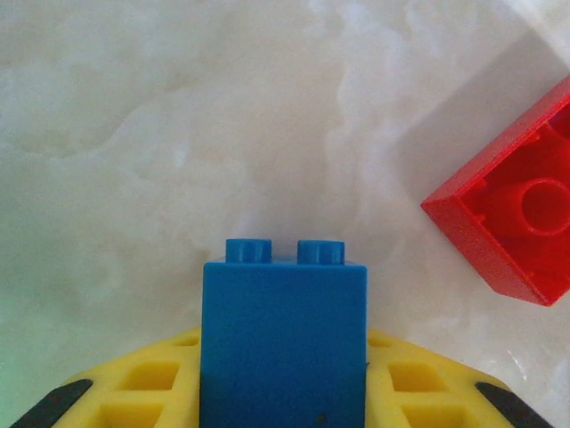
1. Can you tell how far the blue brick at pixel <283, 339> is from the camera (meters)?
0.067
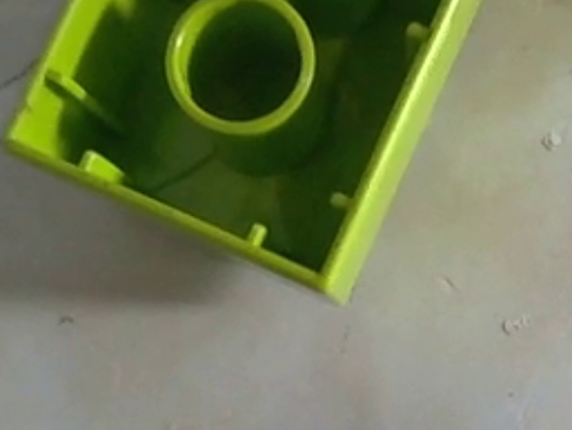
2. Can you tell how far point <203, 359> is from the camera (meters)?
0.098
